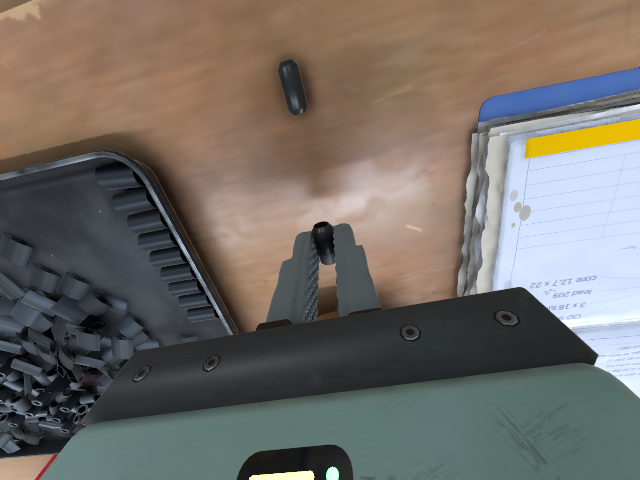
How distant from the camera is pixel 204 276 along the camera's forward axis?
0.694 feet

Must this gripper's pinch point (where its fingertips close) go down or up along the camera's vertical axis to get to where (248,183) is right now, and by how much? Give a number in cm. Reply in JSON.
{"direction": "up", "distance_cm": 4.6}

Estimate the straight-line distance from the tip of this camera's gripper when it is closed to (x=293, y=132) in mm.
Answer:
84

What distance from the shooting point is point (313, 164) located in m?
0.184

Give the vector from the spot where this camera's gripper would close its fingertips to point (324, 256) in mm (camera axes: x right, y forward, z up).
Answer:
(-1, -5, -9)

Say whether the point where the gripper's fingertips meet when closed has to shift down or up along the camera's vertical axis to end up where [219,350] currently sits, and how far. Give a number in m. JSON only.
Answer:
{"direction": "down", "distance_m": 0.029}

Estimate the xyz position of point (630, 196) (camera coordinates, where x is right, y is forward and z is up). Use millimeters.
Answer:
(215, 167, 30)

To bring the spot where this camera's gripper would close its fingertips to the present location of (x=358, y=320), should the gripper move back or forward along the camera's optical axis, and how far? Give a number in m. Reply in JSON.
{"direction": "back", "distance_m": 0.090}

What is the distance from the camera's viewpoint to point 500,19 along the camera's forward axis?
142 mm

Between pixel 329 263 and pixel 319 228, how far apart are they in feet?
0.079

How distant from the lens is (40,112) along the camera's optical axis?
170 mm

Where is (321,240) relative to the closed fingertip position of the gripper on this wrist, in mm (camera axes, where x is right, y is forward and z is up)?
(-3, -11, 1)

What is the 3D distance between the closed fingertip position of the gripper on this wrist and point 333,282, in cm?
9.7

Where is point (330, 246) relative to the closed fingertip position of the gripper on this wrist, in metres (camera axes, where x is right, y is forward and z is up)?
(0.002, -0.009, -0.003)

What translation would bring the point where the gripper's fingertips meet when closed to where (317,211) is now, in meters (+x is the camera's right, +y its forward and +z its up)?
(-0.006, 0.051, 0.025)

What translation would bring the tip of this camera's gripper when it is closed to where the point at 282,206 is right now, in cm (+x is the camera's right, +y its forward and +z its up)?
(-3.5, 4.9, 2.9)

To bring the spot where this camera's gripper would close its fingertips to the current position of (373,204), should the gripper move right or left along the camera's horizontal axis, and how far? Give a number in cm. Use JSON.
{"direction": "right", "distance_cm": 4.0}

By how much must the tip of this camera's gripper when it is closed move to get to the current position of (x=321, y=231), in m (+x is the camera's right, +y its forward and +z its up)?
(-0.003, -0.013, 0.006)
